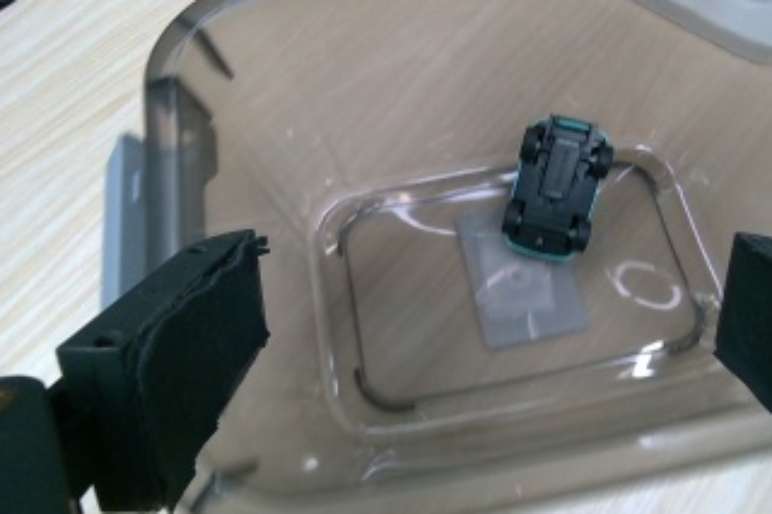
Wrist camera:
If I'm looking through this camera, how far away is the toy car? A rough figure will do.
approx. 10 inches

What's the biggest dimension of the toy car? A rough figure will do.
approx. 3 inches

Is the toy car more than 0.85 inches in width?
yes

